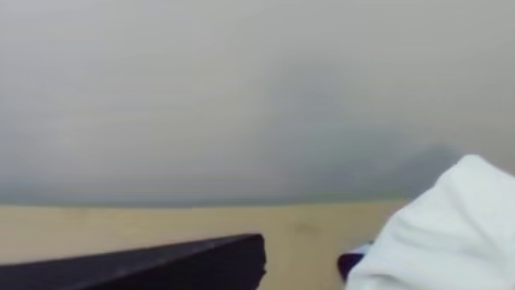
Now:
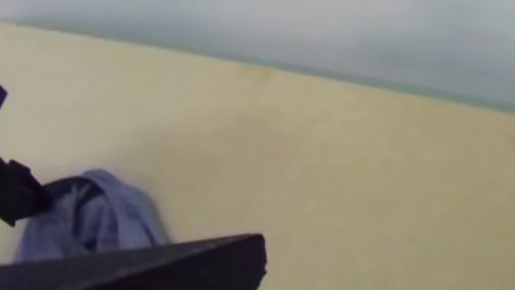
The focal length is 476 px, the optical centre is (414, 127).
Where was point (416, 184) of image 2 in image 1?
hidden
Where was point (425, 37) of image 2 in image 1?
[203, 156]
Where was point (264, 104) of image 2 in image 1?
[84, 239]
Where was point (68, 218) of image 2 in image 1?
out of view
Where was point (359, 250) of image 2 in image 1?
out of view
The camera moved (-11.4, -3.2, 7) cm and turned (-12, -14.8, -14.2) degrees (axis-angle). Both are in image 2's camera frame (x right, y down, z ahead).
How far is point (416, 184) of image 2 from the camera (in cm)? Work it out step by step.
In image 1: hidden, so can't triangulate
Estimated depth: about 43.4 cm
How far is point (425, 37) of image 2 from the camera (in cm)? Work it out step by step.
In image 1: (203, 156)
Lens distortion: too large to triangulate
Estimated depth: about 52.1 cm
